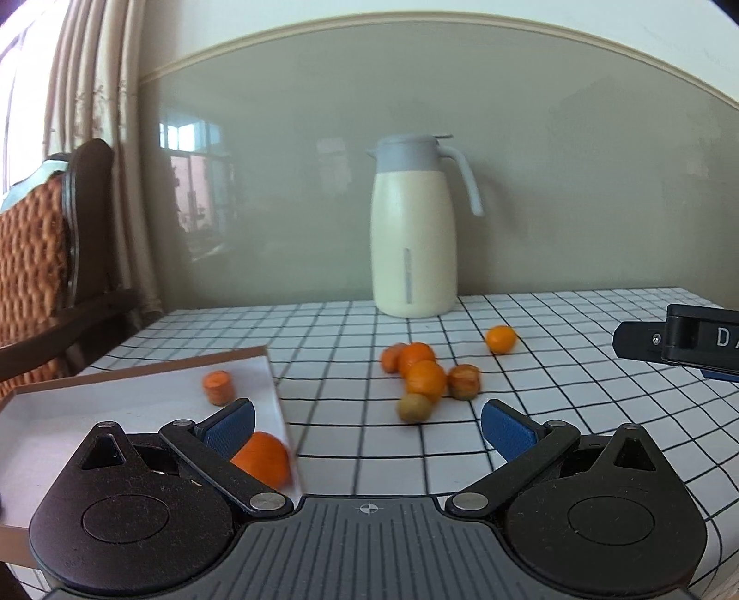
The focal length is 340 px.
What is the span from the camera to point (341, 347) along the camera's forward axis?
1.417 ft

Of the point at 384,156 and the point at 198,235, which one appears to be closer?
the point at 384,156

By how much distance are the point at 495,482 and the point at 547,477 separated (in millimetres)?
17

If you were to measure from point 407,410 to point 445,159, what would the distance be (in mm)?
444

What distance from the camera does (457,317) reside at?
502 mm

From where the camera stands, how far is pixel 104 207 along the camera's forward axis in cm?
53.2

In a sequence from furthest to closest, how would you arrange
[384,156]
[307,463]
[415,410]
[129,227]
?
[129,227]
[384,156]
[415,410]
[307,463]

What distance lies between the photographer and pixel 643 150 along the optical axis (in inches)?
19.69

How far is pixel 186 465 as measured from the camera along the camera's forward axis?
0.071 meters

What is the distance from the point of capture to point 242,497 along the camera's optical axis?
6.1 centimetres

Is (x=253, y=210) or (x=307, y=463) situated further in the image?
(x=253, y=210)

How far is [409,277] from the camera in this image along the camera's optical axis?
1.582ft

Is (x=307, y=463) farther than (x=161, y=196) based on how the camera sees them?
No

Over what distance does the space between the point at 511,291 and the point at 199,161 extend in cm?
66.9

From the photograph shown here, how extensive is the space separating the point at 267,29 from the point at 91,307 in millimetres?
627

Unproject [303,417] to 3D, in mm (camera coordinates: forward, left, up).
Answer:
(291, 57, -87)

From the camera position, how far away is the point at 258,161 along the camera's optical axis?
579mm

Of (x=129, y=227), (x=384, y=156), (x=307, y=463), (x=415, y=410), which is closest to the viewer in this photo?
(x=307, y=463)

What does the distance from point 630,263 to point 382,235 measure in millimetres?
553

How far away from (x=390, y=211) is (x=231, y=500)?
0.455 meters

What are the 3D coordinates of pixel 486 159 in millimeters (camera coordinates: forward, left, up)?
(552, -212, 287)

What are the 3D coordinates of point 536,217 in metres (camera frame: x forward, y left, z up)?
(0.576, -0.315, 0.190)

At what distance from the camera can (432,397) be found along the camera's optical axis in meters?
0.279
